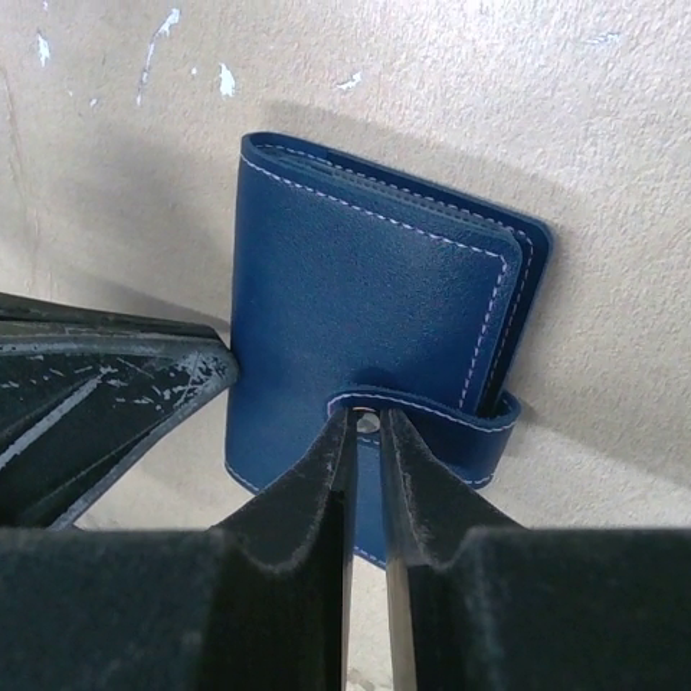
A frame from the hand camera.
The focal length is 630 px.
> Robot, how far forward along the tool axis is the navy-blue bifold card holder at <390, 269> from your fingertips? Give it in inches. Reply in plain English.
Measured along the approach axis, the fingertips are short of the navy-blue bifold card holder at <390, 269> by 0.8 in.
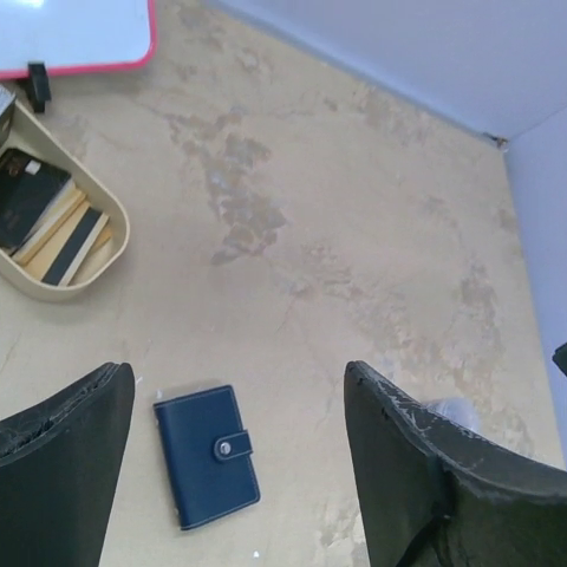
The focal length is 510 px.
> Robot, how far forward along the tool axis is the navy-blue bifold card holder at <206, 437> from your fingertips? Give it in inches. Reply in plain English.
Measured along the approach axis, the fingertips are short of the navy-blue bifold card holder at <206, 437> by 4.6 in.
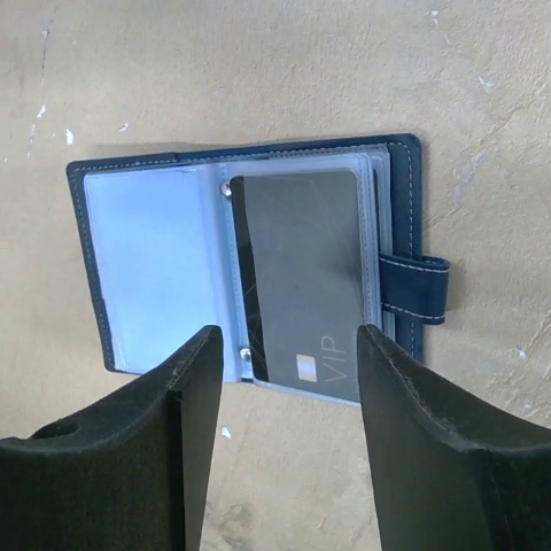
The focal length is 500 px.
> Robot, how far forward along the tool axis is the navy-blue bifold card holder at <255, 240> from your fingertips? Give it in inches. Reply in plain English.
Measured along the approach axis, the fingertips are short of the navy-blue bifold card holder at <255, 240> by 2.0 in.
